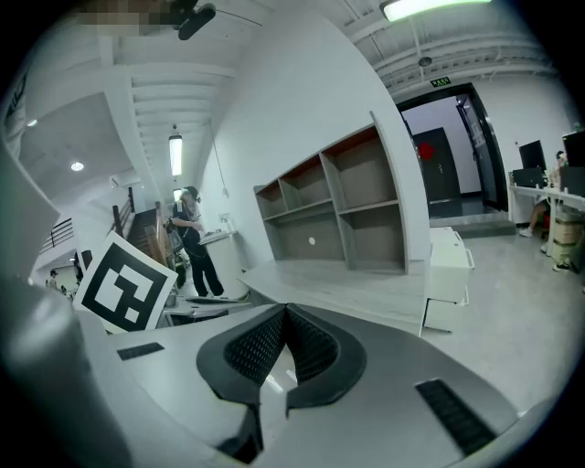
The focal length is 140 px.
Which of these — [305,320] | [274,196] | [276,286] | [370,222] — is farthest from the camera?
[274,196]

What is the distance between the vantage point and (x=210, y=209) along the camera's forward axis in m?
2.481

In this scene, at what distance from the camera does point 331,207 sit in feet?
2.328

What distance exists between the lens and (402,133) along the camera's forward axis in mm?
375

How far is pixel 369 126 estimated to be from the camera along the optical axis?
36.3 centimetres

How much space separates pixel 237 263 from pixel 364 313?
4.593 feet

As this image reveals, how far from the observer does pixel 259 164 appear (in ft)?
3.412

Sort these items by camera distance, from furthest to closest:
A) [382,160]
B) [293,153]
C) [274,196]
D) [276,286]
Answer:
[274,196]
[293,153]
[276,286]
[382,160]

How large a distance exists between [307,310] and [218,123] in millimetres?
2188

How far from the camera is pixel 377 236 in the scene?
1.901 feet

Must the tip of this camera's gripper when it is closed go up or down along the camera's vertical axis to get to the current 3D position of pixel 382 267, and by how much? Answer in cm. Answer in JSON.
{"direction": "down", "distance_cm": 8.9}

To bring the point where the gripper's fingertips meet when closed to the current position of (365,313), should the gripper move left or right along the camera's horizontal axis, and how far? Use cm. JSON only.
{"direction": "right", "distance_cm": 21.7}

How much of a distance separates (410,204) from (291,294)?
0.617 m

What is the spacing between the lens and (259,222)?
1.302 metres

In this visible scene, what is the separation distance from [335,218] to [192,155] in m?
3.060

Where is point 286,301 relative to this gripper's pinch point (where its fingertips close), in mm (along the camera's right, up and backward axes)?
(-11, -209, -407)

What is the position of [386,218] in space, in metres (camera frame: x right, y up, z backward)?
(0.415, 0.070, -0.533)

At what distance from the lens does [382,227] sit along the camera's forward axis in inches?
21.80

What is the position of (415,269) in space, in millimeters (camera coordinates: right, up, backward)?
(482, -134, -422)

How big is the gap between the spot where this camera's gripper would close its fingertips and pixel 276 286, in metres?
0.593

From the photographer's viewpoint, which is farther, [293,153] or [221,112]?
[221,112]

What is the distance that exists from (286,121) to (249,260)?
1.603 meters

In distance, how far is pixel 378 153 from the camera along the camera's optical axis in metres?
0.464

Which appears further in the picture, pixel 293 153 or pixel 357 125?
pixel 293 153

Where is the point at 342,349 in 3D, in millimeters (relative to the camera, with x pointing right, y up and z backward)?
(22, -49, -47)

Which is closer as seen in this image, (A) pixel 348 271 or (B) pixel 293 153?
(A) pixel 348 271

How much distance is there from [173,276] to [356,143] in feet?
2.258
